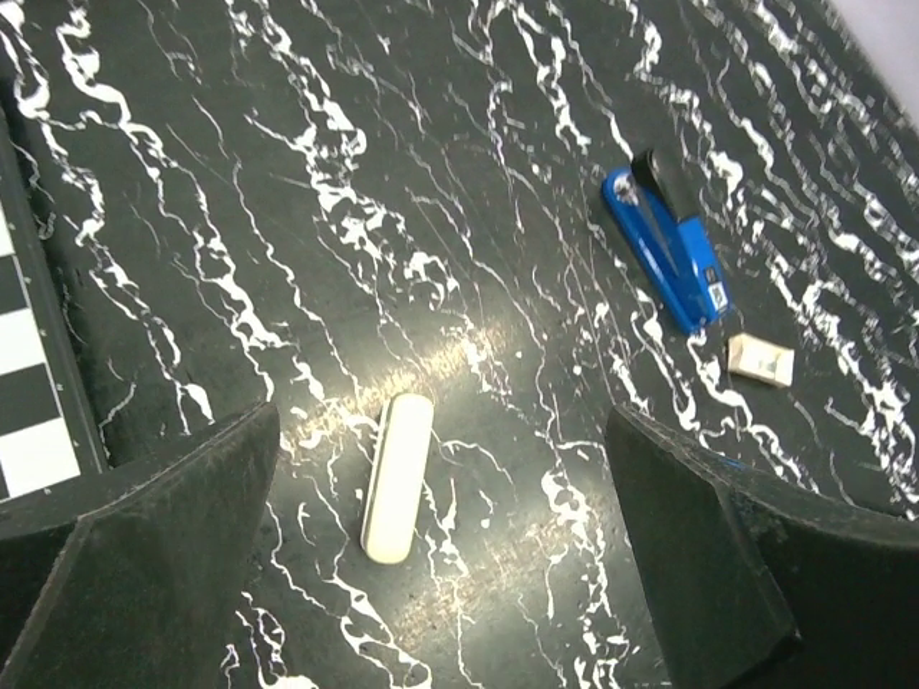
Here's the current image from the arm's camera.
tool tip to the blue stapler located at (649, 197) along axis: 29.7 cm
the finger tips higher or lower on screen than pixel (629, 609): Higher
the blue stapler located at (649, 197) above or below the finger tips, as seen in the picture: Above
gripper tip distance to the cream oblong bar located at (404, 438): 20.1 cm
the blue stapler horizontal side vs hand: Right
